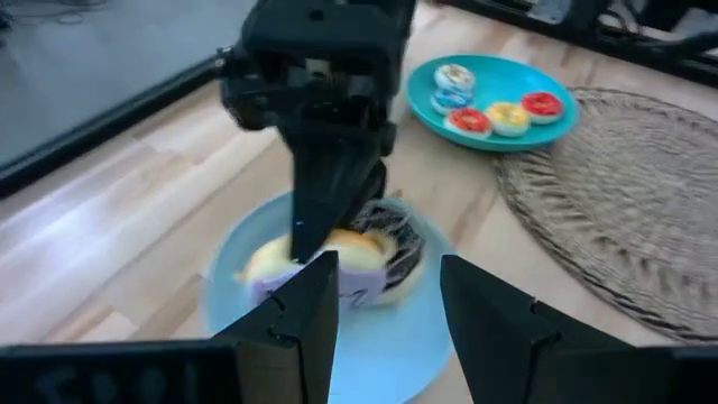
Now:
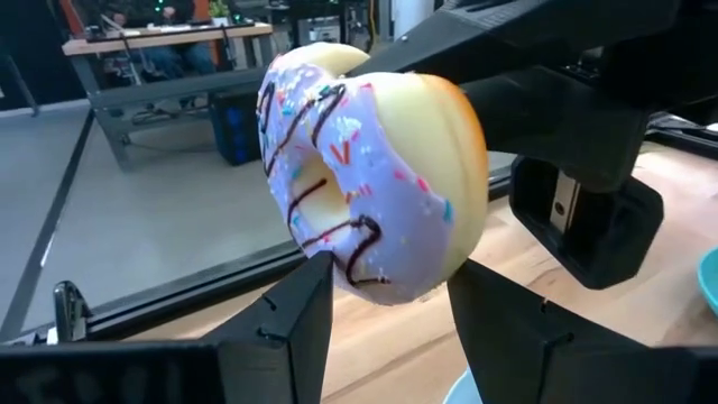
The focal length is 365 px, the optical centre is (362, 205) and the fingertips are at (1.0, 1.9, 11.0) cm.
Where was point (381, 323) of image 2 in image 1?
[162, 193]
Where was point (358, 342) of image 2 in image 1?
[146, 214]
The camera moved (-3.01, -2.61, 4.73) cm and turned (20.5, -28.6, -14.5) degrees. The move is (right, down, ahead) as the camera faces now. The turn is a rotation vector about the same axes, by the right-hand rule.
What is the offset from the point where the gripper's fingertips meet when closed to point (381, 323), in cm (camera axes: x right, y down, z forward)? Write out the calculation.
Match in image 1: (162, 193)
Lens distortion: small
Corrected for the turn = (162, 193) rotated by (-20.5, 28.6, 14.5) degrees = (350, 298)
Parallax in x = 350 − 381 = -31 px
Pixels from centre = 350 − 362 = -12 px
Depth = (focal length × move right − pixels from centre × move ahead) / parallax = (365 × (-3.01) − (-12) × 4.73) / (-31) = (-1098.65 − (-56.76)) / (-31) = -1041.89 / (-31) = 33.6 cm
Right of the camera = (x − centre x) × depth / focal length = (381 − 362) × 33.6 / 365 = 1.7 cm
Down from the camera = (y − centre y) × depth / focal length = (323 − 205) × 33.6 / 365 = 10.9 cm
Offset = (right, down, depth) − fingertips = (1.7, 10.9, 33.6) − (1.0, 1.9, 11.0) = (0.7, 9.0, 22.6) cm
Would closing now pinch that exact spot? no
